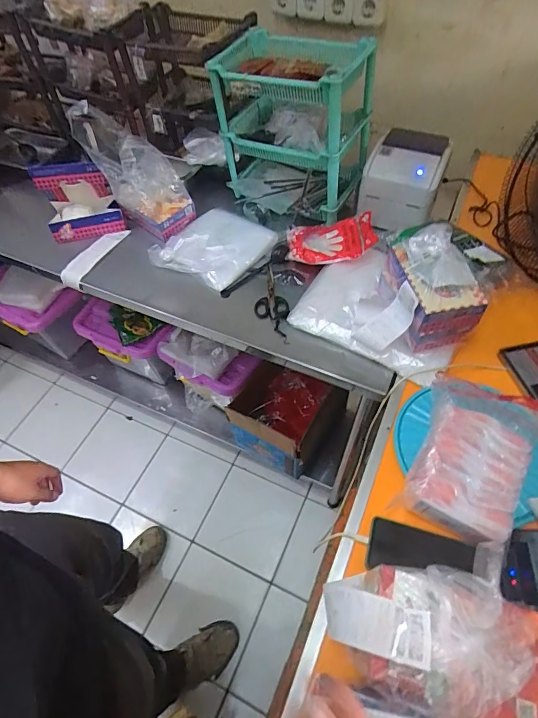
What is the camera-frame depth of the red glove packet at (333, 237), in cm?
91.4
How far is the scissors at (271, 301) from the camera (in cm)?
87.9
